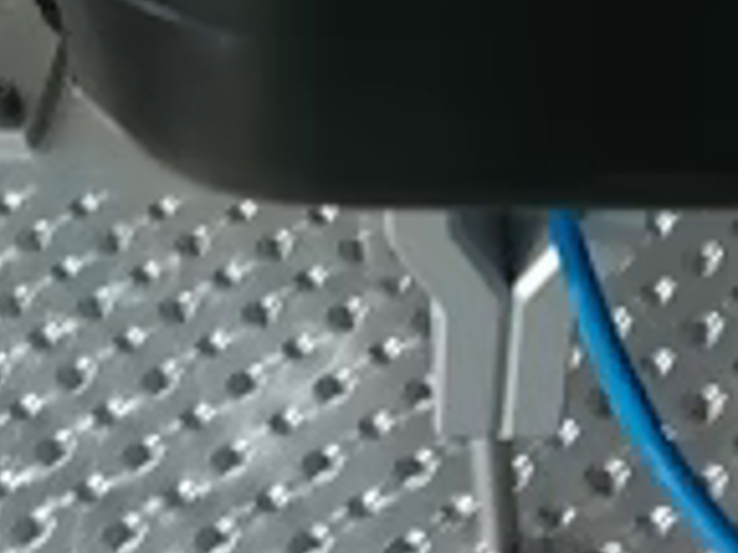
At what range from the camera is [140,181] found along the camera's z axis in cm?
39.0

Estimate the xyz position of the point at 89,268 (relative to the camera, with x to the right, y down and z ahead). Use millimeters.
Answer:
(-67, -2, 374)

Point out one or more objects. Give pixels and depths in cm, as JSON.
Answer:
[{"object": "thin post", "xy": [509, 519], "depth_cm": 29.6}]

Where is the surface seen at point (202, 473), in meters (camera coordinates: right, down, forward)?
(-0.036, 0.043, 0.335)

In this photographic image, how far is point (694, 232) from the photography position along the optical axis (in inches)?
14.19

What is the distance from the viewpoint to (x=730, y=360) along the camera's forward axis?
1.107ft

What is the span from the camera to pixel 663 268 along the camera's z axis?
0.35m

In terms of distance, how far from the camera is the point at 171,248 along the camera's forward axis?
14.76 inches

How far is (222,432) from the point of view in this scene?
1.119ft

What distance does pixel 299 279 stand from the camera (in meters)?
0.37

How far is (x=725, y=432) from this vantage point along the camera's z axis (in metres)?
0.33
